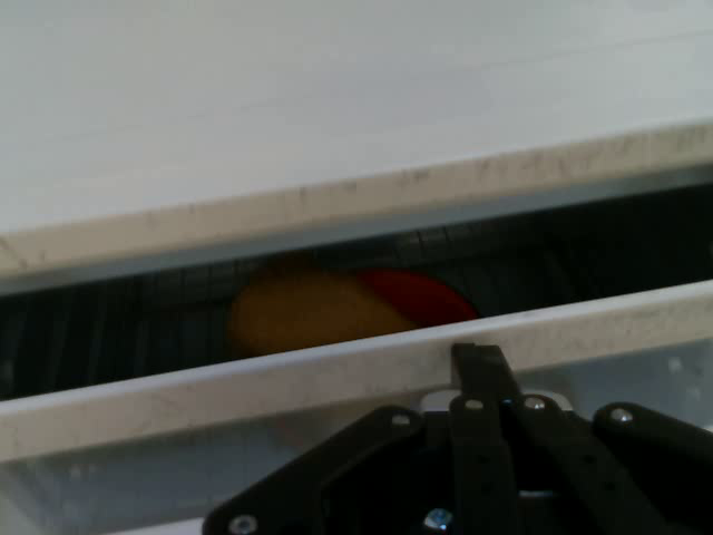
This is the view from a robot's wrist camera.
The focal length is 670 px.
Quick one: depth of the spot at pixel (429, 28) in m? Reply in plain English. In this image, the depth of the spot at pixel (429, 28) is roughly 0.299m.
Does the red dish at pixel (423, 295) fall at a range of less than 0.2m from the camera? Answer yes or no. no
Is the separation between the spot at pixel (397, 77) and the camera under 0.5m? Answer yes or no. yes
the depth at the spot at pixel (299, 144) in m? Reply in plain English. Looking through the camera, the spot at pixel (299, 144) is about 0.241m away.
